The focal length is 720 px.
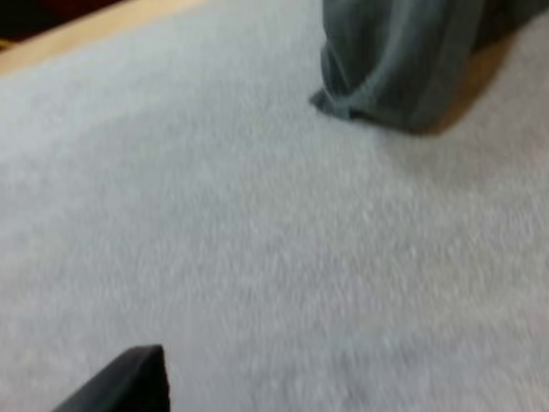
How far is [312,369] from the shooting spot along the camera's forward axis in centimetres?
40.9

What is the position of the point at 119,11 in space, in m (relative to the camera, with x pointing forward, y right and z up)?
(0.830, -0.170, 0.215)

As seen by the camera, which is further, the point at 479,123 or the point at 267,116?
the point at 267,116

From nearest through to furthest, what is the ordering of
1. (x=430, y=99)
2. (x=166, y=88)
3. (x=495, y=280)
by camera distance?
(x=495, y=280), (x=430, y=99), (x=166, y=88)

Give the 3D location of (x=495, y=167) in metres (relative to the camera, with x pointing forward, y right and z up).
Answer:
(0.426, 0.131, 0.023)

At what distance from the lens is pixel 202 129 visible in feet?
1.998

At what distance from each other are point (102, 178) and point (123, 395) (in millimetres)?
566

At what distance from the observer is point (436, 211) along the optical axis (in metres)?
0.429

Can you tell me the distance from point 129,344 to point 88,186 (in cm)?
19.3

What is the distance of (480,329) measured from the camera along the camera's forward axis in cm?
36.9

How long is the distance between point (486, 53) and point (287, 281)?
0.205 meters

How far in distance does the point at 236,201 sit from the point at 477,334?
0.728 feet

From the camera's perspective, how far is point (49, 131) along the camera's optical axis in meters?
0.741

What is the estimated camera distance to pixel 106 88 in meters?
0.735

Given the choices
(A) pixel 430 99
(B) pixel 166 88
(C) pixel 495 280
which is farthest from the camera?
(B) pixel 166 88

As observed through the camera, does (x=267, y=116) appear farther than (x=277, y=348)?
Yes

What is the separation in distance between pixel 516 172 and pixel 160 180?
0.293 meters

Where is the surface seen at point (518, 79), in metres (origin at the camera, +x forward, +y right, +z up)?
(0.458, 0.155, 0.081)

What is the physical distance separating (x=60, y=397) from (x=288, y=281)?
181 millimetres

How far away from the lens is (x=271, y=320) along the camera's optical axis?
447mm

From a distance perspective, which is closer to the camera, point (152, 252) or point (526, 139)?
point (526, 139)

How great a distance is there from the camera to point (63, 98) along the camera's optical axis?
77.0 centimetres

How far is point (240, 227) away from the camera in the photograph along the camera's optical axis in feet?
1.682
